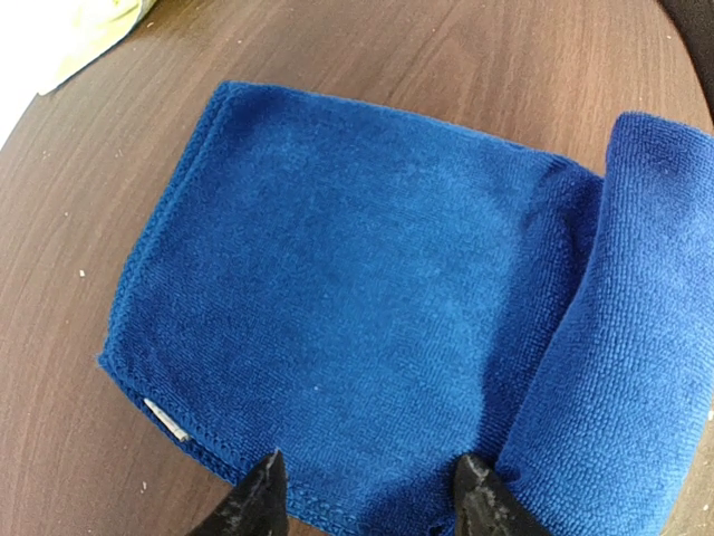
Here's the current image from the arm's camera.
Question: What is the depth value of the surface at x=442, y=496, in centimeters? Digits only.
Answer: 9.1

Question: I want to know how far the surface at x=206, y=233 is from the camera. (in centimeters) Digits only.
Answer: 13.6

Question: the surface at x=517, y=442 further from lens than the surface at x=555, y=63
Reply YES or NO.
Answer: NO.

